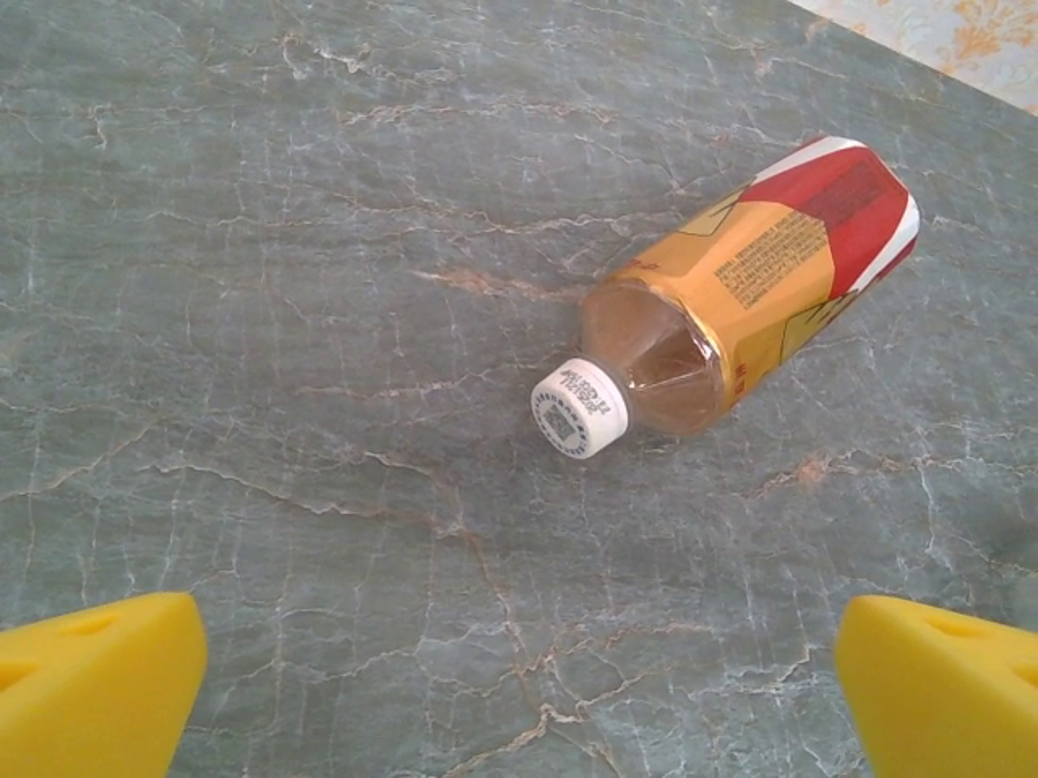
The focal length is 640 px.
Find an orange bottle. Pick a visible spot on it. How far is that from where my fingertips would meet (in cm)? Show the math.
Where the fingertips would meet: at (519, 626), depth ≈ 9.4 cm
Orange bottle: at (686, 328), depth ≈ 20.5 cm
Forward = object depth - fingertip depth = 20.5 - 9.4 = 11.1 cm
Right of the fingertips ≈ 5.5 cm
Down from the fingertips ≈ -5.5 cm
Total distance = √(forward² + right² + down²) = √(11.1² + 5.5² + (-5.5)²) = 13.6 cm
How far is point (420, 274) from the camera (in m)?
0.26
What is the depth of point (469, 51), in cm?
31.9
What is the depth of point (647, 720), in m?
0.21
